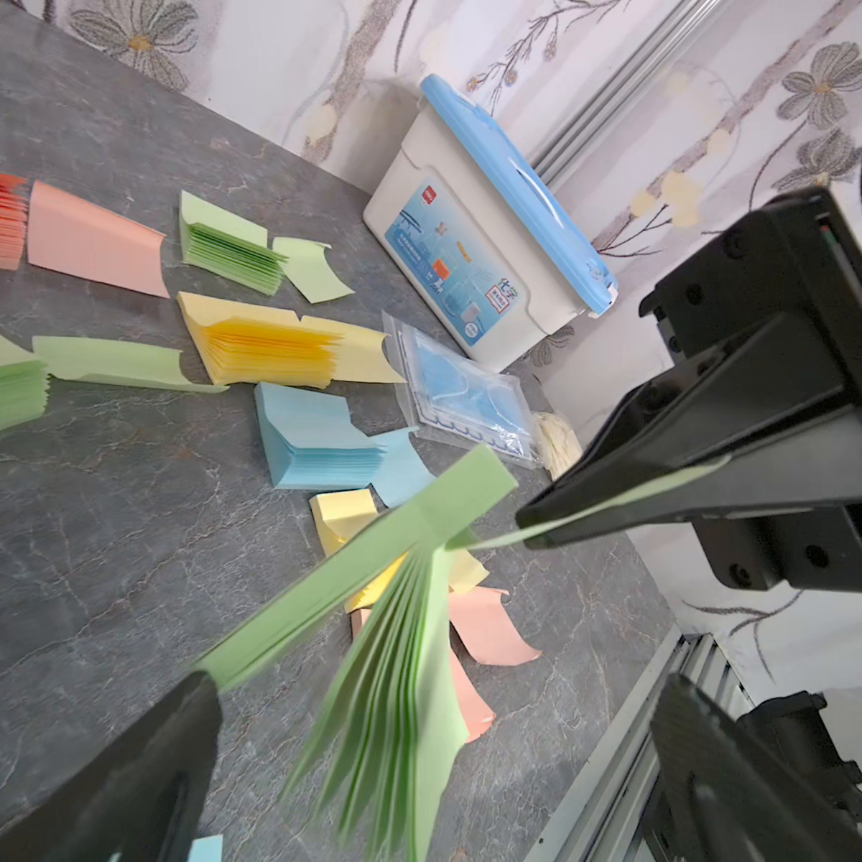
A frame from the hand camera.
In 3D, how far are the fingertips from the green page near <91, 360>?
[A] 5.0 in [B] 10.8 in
[B] 10.8 in

